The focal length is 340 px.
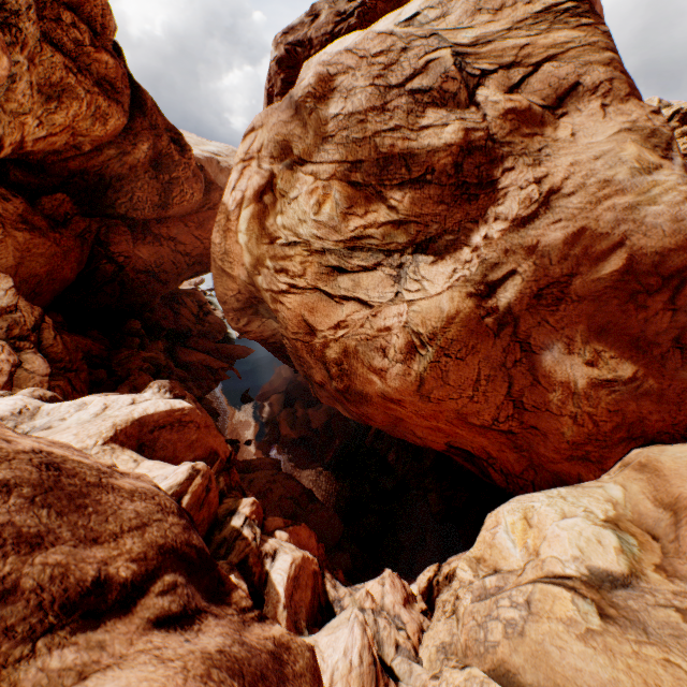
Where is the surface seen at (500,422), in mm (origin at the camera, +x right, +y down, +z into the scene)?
(6688, 3356, 14609)

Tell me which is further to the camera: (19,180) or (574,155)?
(19,180)

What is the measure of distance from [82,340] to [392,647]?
33.7 m

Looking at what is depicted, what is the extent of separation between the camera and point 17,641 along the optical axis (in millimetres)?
2510

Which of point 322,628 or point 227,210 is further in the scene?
point 227,210

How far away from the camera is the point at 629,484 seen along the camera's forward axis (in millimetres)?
9172

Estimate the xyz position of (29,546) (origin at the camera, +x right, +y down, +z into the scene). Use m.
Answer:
(-2.89, 1.87, 3.16)

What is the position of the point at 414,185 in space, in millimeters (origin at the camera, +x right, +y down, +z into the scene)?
(3202, -7101, 15406)

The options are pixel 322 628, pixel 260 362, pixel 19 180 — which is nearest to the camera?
pixel 322 628

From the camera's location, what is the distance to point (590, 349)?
13.3 m

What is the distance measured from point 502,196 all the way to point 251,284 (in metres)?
13.3

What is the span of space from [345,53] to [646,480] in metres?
21.0

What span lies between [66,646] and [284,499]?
20451 mm

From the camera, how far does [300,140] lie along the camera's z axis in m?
17.8

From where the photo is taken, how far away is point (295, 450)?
3353 centimetres

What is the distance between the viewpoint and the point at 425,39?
54.4 ft

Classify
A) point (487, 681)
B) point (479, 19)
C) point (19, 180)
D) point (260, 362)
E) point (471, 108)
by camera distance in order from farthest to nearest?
1. point (260, 362)
2. point (19, 180)
3. point (479, 19)
4. point (471, 108)
5. point (487, 681)

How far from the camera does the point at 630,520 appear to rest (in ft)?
27.9

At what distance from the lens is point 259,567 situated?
10281 mm

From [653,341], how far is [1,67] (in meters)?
31.2

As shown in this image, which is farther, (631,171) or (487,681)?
(631,171)

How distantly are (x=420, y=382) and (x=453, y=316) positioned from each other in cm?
311

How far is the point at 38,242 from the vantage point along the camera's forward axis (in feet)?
84.6
